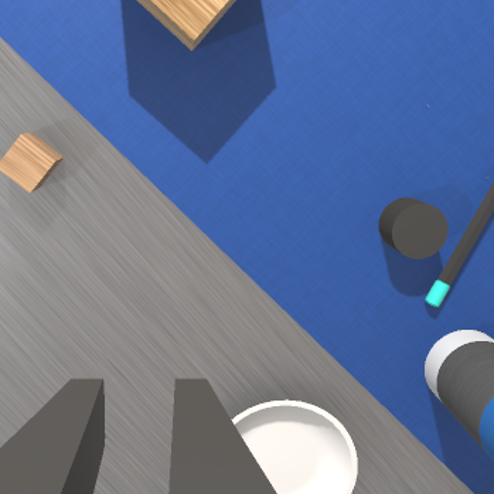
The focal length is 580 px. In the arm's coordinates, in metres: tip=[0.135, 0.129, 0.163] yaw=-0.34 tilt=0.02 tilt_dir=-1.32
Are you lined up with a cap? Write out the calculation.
Cap: pixel (414, 228)
Spot straight below the gripper: (163, 234)
Offset right in the image ~ 0.121 m
Offset up in the image ~ 0.008 m
Image right, in the arm's axes = (cos(yaw), sin(yaw)) = (cos(-0.34), sin(-0.34)) = (0.943, -0.333)
Image up, in the arm's axes = (-sin(yaw), cos(yaw)) = (0.333, 0.943)
Move = offset right * image right + offset up * image up = 0.121 * (0.943, -0.333) + 0.008 * (0.333, 0.943) = (0.117, -0.033) m
Goal = tip + move = (0.135, 0.129) + (0.117, -0.033) = (0.252, 0.096) m
Length of the move = sqrt(0.117**2 + (-0.033)**2) = 0.122 m
Lined up (within 0.02 m)? 0.122 >= 0.02, so no
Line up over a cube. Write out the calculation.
Cube: pixel (30, 162)
Spot straight below the gripper: (163, 234)
Offset right in the image ~ -0.060 m
Offset up in the image ~ 0.039 m
Image right, in the arm's axes = (cos(yaw), sin(yaw)) = (cos(-0.34), sin(-0.34)) = (0.943, -0.333)
Image up, in the arm's axes = (-sin(yaw), cos(yaw)) = (0.333, 0.943)
Move = offset right * image right + offset up * image up = -0.060 * (0.943, -0.333) + 0.039 * (0.333, 0.943) = (-0.044, 0.057) m
Goal = tip + move = (0.135, 0.129) + (-0.044, 0.057) = (0.091, 0.186) m
Length of the move = sqrt((-0.044)**2 + 0.057**2) = 0.072 m
Lined up before moving (within 0.02 m)? 0.072 >= 0.02, so no
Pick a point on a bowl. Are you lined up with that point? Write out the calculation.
Bowl: pixel (302, 457)
Spot straight below the gripper: (163, 234)
Offset right in the image ~ 0.076 m
Offset up in the image ~ -0.124 m
Image right, in the arm's axes = (cos(yaw), sin(yaw)) = (cos(-0.34), sin(-0.34)) = (0.943, -0.333)
Image up, in the arm's axes = (-sin(yaw), cos(yaw)) = (0.333, 0.943)
Move = offset right * image right + offset up * image up = 0.076 * (0.943, -0.333) + (-0.124) * (0.333, 0.943) = (0.030, -0.142) m
Goal = tip + move = (0.135, 0.129) + (0.030, -0.142) = (0.165, -0.013) m
Length of the move = sqrt(0.030**2 + (-0.142)**2) = 0.145 m
Lined up (within 0.02 m)? 0.145 >= 0.02, so no
